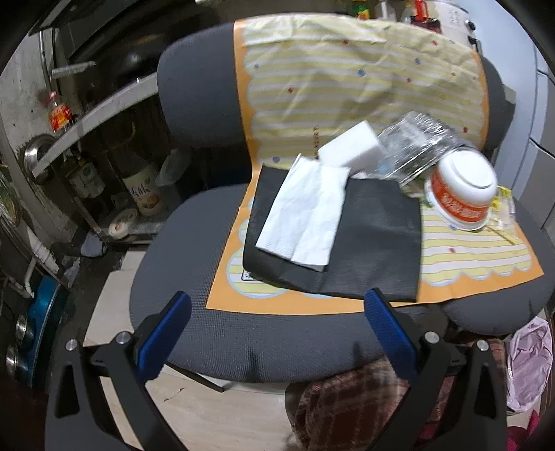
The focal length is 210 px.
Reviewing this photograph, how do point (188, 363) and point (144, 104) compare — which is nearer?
point (188, 363)

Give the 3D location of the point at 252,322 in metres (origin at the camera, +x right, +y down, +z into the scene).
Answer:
(-0.026, 0.096, 0.219)

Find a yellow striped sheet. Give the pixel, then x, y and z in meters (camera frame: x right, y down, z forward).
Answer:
[347, 87], at (0.129, -0.270, 0.309)

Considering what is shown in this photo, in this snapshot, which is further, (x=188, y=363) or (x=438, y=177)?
(x=438, y=177)

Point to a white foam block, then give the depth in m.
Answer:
(349, 147), 0.296 m

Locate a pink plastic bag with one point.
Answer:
(527,364)

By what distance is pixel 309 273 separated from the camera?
9.33 inches

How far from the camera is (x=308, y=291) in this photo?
23.1 centimetres

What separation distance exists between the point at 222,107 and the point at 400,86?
348 mm

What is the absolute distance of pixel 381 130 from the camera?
35.4 centimetres

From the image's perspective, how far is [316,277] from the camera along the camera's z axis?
0.23 meters

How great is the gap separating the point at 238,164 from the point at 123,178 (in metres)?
0.80

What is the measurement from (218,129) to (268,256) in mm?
294

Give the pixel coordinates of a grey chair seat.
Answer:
[194, 312]

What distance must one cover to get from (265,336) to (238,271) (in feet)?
0.30

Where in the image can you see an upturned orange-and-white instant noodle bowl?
[461, 191]

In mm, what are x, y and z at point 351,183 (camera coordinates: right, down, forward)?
(105, -72, 284)

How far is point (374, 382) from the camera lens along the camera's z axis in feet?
0.58

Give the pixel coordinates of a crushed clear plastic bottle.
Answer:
(413, 153)

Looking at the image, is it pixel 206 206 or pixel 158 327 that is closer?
pixel 158 327

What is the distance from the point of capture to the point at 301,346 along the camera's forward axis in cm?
19.5

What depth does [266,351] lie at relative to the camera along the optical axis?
197 mm

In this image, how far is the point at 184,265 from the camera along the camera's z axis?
11.32 inches
